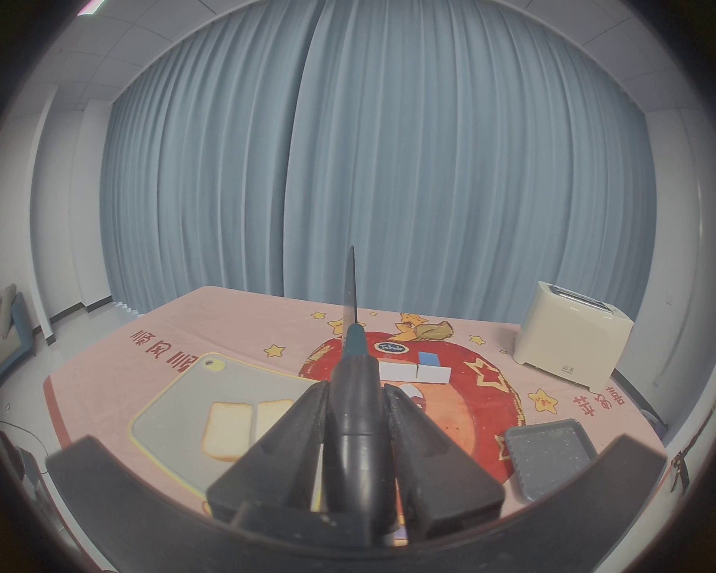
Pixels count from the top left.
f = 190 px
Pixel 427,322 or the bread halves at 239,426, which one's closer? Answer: the bread halves at 239,426
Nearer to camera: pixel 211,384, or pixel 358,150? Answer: pixel 211,384
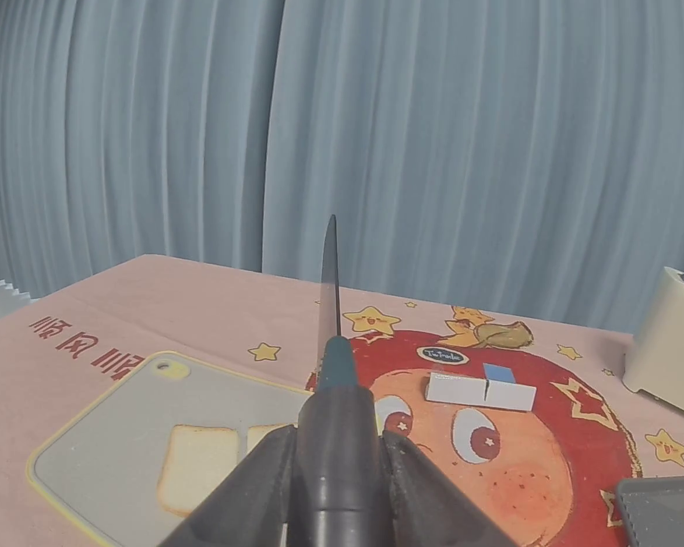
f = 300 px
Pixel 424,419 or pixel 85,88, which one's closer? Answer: pixel 424,419
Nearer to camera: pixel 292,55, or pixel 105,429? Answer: pixel 105,429
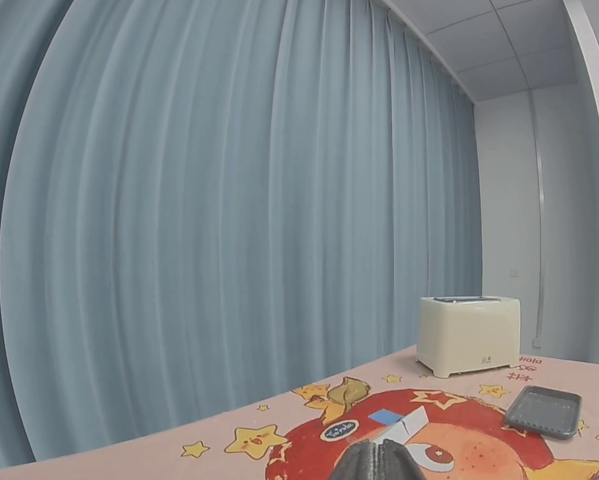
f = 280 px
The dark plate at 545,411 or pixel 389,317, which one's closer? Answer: the dark plate at 545,411
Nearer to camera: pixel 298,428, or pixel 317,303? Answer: pixel 298,428
